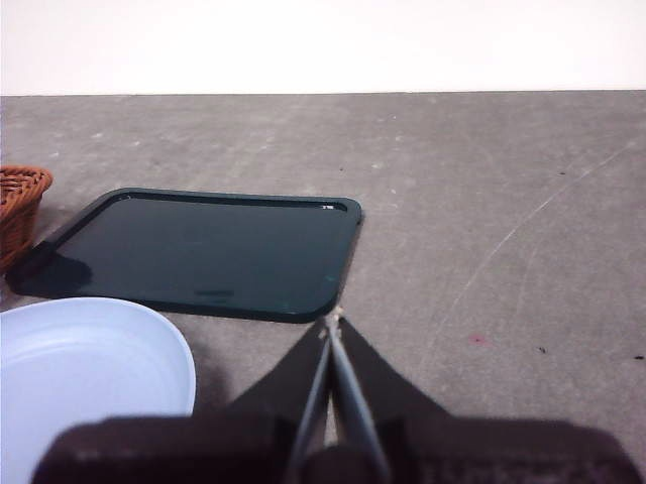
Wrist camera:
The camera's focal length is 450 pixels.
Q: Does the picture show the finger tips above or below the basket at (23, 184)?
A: Below
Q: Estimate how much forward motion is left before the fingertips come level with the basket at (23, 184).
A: 259mm
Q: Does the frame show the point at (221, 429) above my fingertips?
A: No
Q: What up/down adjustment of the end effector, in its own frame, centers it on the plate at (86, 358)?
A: 105mm down
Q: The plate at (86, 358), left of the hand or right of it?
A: Left
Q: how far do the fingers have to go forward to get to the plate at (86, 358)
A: 143mm
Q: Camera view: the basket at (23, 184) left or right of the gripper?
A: Left
